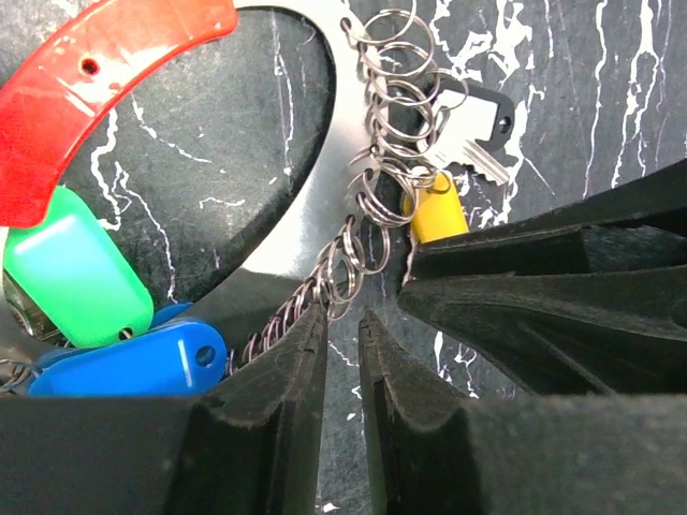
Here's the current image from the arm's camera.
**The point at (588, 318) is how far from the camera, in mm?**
99 mm

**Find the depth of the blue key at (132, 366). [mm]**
116 mm

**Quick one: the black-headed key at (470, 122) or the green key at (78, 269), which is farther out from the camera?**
the black-headed key

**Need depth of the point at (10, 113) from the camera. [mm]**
93 mm

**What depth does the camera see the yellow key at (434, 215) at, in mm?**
172 mm

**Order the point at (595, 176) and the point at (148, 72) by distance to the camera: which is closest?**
the point at (148, 72)

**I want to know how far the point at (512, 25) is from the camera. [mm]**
175 mm

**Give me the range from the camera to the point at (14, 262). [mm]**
105 mm

